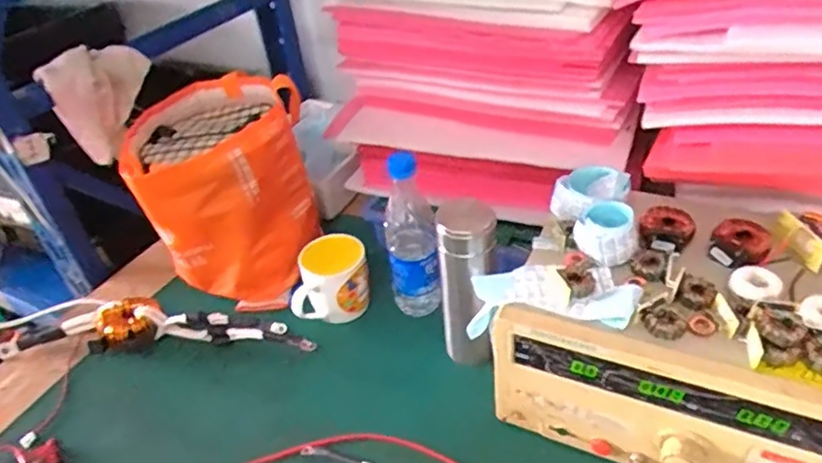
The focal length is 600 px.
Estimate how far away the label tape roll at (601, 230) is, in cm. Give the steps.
Endpoints: (606, 200), (606, 267)
Actual span ≈ 6.5 cm
Span in pixels = 267 − 200 = 67 px
Depth = focal length × actual span ÷ span in pixels = 600 × 6.5 ÷ 67 = 58.2 cm
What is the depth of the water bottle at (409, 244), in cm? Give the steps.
Endpoints: (400, 150), (419, 317)
Actual span ≈ 21.3 cm
Span in pixels = √((419 − 400)² + (317 − 150)²) = 168 px
Depth = focal length × actual span ÷ span in pixels = 600 × 21.3 ÷ 168 = 76.1 cm
